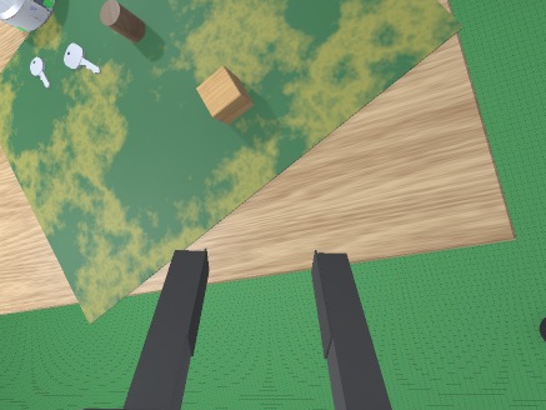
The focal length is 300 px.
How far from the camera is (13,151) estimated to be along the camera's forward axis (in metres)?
0.366

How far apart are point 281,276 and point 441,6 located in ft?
3.074

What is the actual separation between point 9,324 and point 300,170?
6.452 feet

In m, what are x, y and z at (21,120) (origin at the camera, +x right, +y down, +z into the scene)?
(-0.312, -0.104, 0.360)

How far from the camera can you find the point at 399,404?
968mm

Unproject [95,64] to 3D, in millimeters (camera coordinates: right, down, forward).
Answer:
(-196, -155, 321)

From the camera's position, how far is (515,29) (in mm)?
840

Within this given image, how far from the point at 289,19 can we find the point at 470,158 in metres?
0.180

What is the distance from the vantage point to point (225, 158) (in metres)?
0.277

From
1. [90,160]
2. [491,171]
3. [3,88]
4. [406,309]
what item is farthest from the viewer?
[406,309]

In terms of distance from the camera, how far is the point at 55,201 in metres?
0.346

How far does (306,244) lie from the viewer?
259 millimetres

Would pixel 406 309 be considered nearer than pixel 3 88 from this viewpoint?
No

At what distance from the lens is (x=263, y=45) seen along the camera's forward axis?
262 mm

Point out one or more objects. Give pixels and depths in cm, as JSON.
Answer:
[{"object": "block", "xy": [225, 95], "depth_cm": 24.2}, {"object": "key", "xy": [78, 59], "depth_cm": 32.5}, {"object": "cylinder", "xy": [123, 20], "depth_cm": 27.3}]

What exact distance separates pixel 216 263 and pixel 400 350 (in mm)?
892

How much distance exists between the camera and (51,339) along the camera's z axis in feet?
4.675

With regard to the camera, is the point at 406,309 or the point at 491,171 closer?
the point at 491,171
